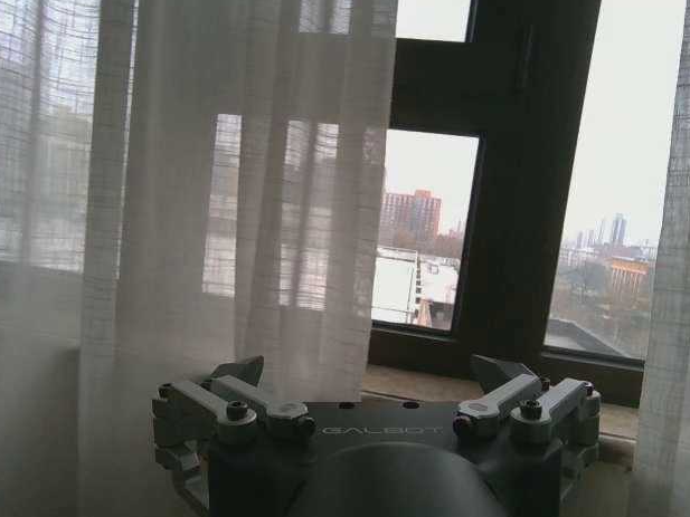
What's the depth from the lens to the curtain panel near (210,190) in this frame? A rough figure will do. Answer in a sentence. The depth of the curtain panel near (210,190) is 64 centimetres.
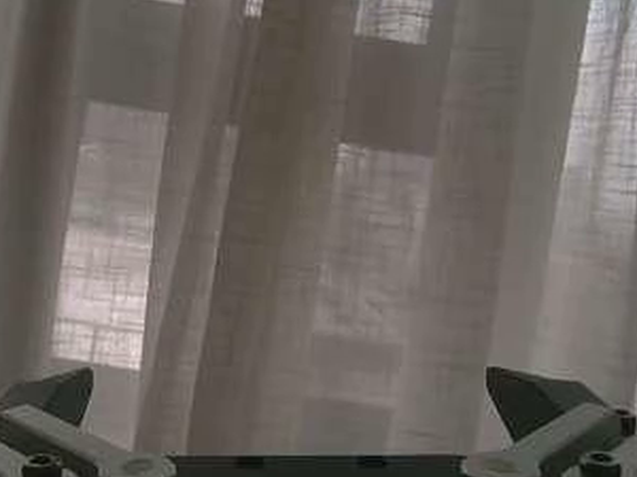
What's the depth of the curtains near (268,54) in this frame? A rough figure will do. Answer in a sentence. The depth of the curtains near (268,54) is 79 centimetres.
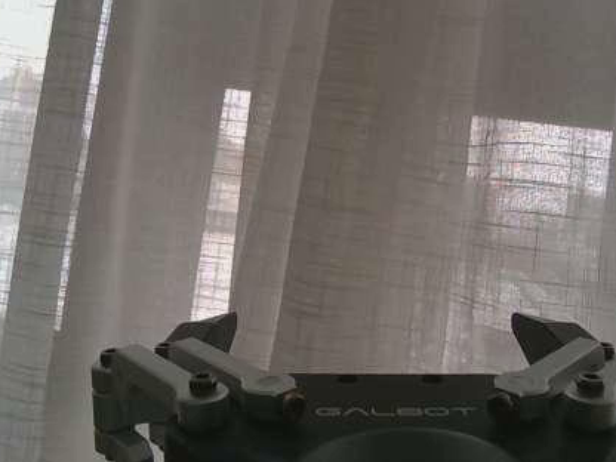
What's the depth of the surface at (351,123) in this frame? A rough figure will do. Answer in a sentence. The depth of the surface at (351,123) is 38 centimetres.
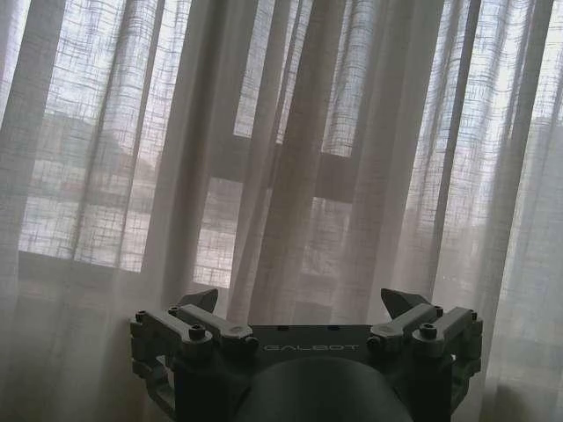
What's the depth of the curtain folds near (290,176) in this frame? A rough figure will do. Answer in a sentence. The depth of the curtain folds near (290,176) is 82 centimetres.
